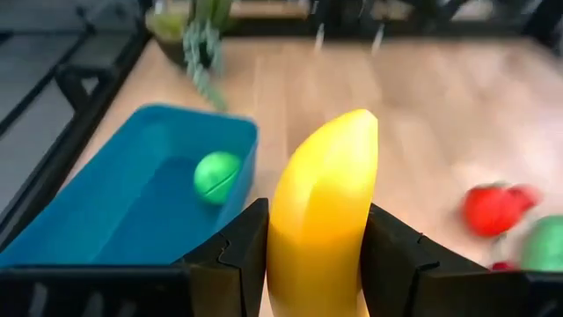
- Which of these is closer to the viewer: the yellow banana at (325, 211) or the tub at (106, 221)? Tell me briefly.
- The closer one is the yellow banana.
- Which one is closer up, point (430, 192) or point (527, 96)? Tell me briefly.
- Point (430, 192) is closest.
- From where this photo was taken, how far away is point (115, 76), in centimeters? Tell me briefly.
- 40.4 centimeters from the camera.
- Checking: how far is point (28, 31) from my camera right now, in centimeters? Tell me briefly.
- 236.6 centimeters, roughly.
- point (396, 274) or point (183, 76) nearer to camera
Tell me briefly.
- The closer one is point (396, 274).
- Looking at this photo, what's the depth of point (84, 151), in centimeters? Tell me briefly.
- 32.9 centimeters.
